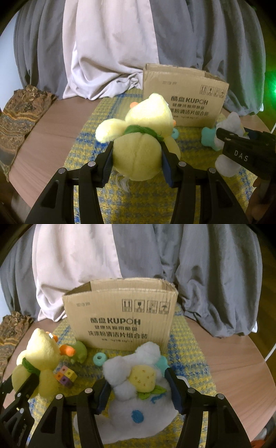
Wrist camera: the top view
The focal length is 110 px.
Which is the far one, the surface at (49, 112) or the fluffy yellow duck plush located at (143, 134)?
the surface at (49, 112)
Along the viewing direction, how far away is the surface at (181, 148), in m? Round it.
0.23 meters
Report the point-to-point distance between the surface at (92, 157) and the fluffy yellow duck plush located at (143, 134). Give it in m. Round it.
0.17 meters
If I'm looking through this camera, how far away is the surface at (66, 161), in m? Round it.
0.20 meters
